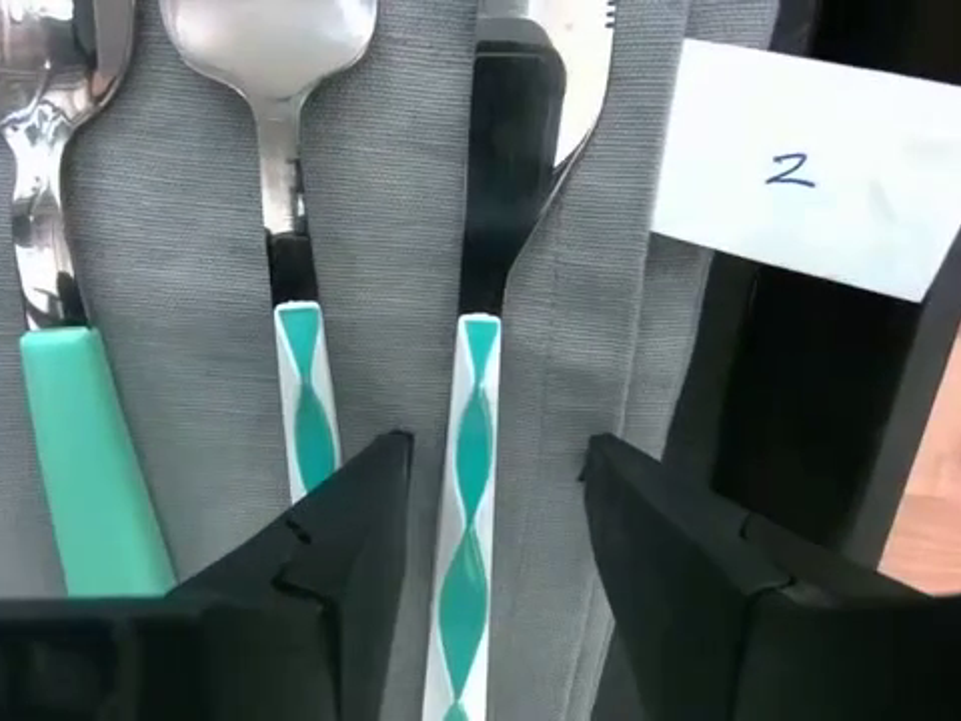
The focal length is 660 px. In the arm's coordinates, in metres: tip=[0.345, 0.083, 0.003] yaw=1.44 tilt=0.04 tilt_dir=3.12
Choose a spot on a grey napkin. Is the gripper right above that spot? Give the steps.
Grey napkin: pixel (161, 191)
Going straight down, the gripper lands at: (507, 470)
Gap right in the image ≈ -0.055 m
Gap up in the image ≈ 0.044 m
Image right, in the arm's axes = (cos(yaw), sin(yaw)) = (cos(1.44), sin(1.44)) = (0.130, 0.991)
Image up, in the arm's axes = (-sin(yaw), cos(yaw)) = (-0.991, 0.130)
Move = gap right · image right + gap up · image up = -0.055 · (0.130, 0.991) + 0.044 · (-0.991, 0.130) = (-0.051, -0.049) m
Goal = tip + move = (0.345, 0.083) + (-0.051, -0.049) = (0.294, 0.034) m
Length of the move = √((-0.051)² + (-0.049)²) = 0.071 m
Lined up (within 0.02 m)? 0.071 ≥ 0.02, so no
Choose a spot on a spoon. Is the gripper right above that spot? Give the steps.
Spoon: pixel (19, 59)
Going straight down, the gripper lands at: (507, 470)
Gap right in the image ≈ -0.071 m
Gap up in the image ≈ 0.063 m
Image right, in the arm's axes = (cos(yaw), sin(yaw)) = (cos(1.44), sin(1.44)) = (0.130, 0.991)
Image up, in the arm's axes = (-sin(yaw), cos(yaw)) = (-0.991, 0.130)
Move = gap right · image right + gap up · image up = -0.071 · (0.130, 0.991) + 0.063 · (-0.991, 0.130) = (-0.072, -0.062) m
Goal = tip + move = (0.345, 0.083) + (-0.072, -0.062) = (0.273, 0.021) m
Length of the move = √((-0.072)² + (-0.062)²) = 0.095 m
Lined up (within 0.02 m)? 0.095 ≥ 0.02, so no
